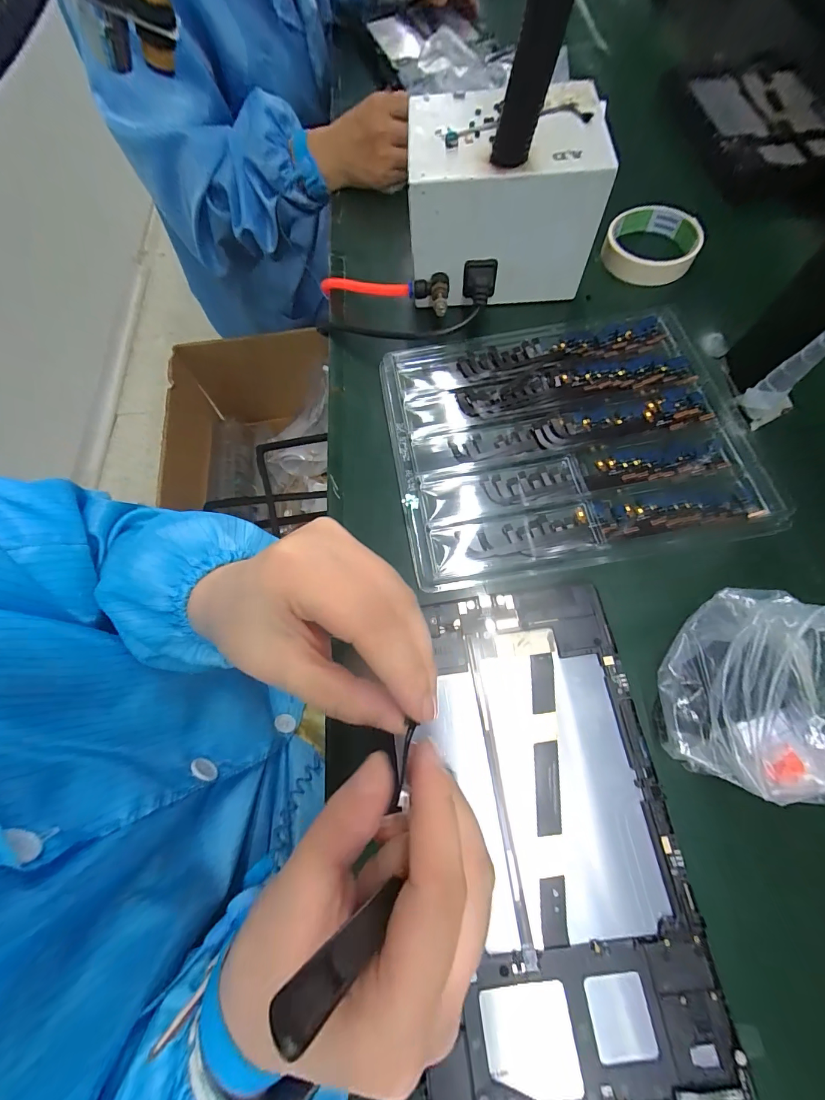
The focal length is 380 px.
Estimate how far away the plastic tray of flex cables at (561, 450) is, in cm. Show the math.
Endpoints: (397, 481), (741, 417)
Actual size ≈ 29.1 cm
Size in pixels = √((741 − 397)² + (481 − 417)²) = 350 px
Distance = focal length × actual size ÷ size in pixels = 380 × 29.1 ÷ 350 = 31.6 cm
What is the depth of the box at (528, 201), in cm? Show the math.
Endpoints: (500, 87), (500, 305)
Actual size ≈ 19.3 cm
Size in pixels = 305 − 87 = 218 px
Distance = focal length × actual size ÷ size in pixels = 380 × 19.3 ÷ 218 = 33.6 cm
